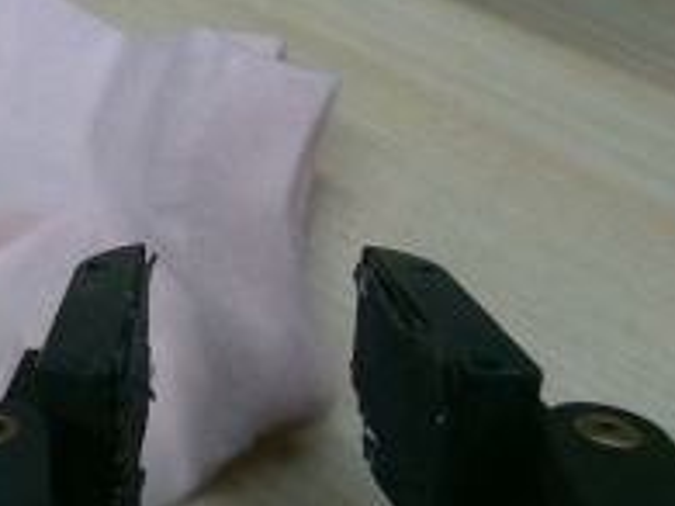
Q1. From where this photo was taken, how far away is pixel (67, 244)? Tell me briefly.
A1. Roughly 130 millimetres from the viewpoint.

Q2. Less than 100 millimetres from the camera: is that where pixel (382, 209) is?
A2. no

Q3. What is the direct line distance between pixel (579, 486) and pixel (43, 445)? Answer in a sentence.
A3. My estimate is 45 millimetres.

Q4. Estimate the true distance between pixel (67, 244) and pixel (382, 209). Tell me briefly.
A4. Roughly 61 millimetres in a straight line.

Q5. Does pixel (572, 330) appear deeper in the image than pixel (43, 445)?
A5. yes

